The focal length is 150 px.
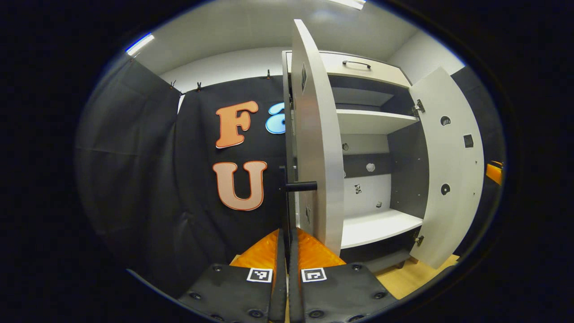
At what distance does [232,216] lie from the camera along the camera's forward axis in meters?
0.58

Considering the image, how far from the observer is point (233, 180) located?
0.57 m

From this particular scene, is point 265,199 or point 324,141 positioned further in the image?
point 265,199

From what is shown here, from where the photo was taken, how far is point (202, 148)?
594 mm

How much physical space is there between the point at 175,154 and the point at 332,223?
80.5 centimetres

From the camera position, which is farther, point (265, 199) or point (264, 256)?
point (265, 199)

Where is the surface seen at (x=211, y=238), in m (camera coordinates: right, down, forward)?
(-0.381, 0.441, 0.574)

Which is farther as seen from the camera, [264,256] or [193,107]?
[193,107]

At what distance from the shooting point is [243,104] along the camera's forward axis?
57.3 centimetres

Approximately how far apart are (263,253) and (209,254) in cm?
79.6

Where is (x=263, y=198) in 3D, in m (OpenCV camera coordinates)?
(-0.088, 0.162, 0.558)

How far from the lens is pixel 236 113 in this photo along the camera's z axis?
579 millimetres

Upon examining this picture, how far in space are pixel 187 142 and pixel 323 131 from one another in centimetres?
72.6

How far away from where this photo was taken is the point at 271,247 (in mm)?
97

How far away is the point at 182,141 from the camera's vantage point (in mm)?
596

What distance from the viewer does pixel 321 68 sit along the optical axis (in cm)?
10.2

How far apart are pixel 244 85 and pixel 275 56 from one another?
1.220 feet
